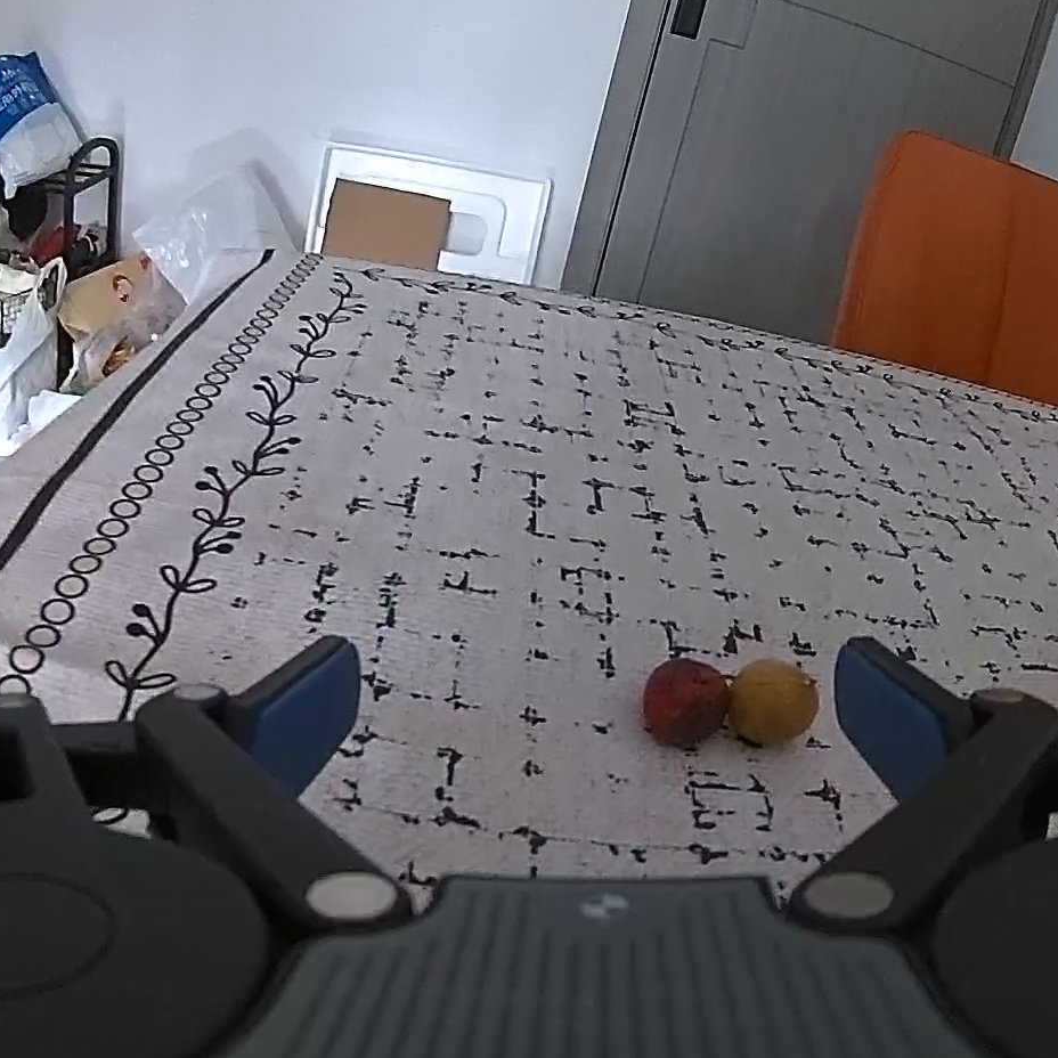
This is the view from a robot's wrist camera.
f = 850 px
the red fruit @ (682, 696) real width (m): 0.024
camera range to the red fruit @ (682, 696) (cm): 22.8
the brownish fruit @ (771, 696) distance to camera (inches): 9.1
